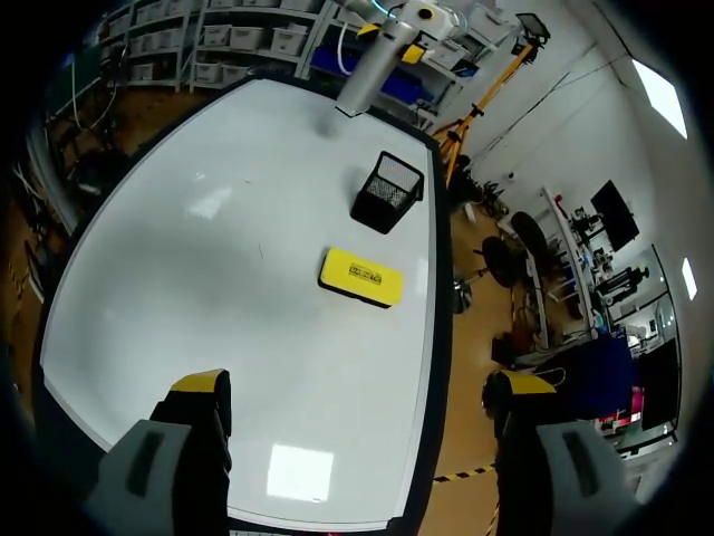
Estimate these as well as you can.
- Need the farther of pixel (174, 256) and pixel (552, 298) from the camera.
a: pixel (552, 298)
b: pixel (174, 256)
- a
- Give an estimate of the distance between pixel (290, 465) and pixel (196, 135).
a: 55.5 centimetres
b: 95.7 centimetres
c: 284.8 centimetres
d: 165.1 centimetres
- a
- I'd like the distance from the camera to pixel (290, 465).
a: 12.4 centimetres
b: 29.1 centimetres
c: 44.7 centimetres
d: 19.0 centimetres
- d
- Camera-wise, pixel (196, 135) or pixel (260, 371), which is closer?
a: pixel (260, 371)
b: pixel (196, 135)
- a
